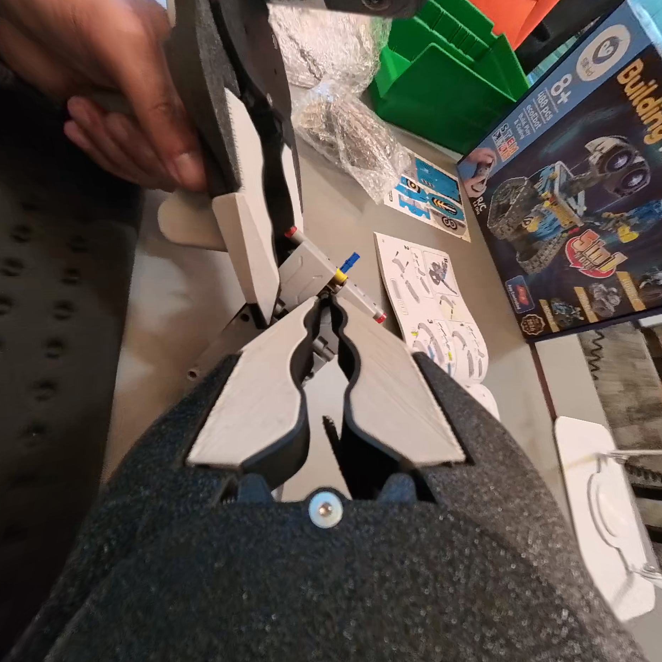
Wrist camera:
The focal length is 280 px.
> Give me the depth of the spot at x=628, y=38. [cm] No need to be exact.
29 cm
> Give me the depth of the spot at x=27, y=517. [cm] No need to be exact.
13 cm
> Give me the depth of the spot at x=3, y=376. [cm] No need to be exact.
14 cm
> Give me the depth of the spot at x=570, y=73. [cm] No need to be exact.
34 cm
